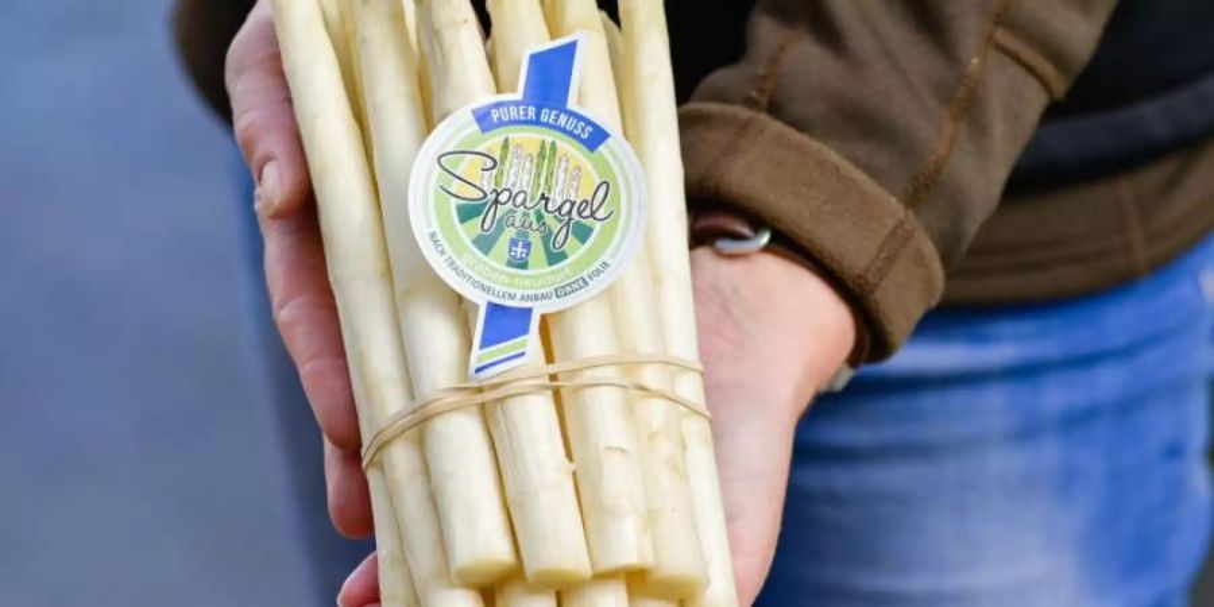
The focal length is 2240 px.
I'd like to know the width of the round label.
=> 72 millimetres
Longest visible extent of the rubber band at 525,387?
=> 100 millimetres
